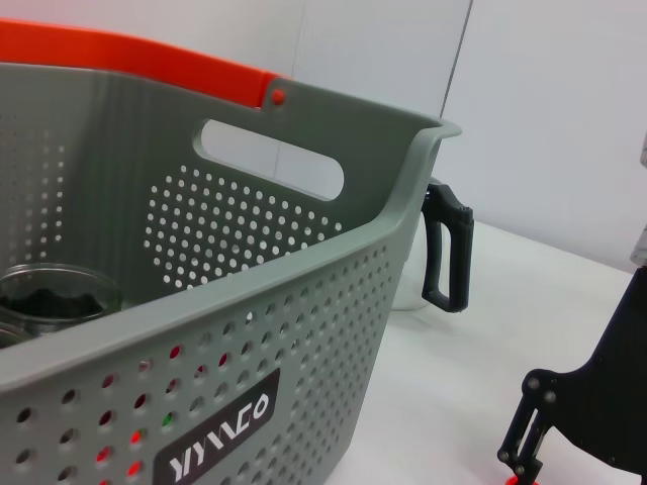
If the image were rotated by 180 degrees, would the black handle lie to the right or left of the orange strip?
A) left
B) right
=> A)
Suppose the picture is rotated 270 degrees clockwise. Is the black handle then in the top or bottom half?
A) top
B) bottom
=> A)
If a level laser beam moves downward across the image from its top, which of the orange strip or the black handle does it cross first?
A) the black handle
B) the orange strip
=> B)
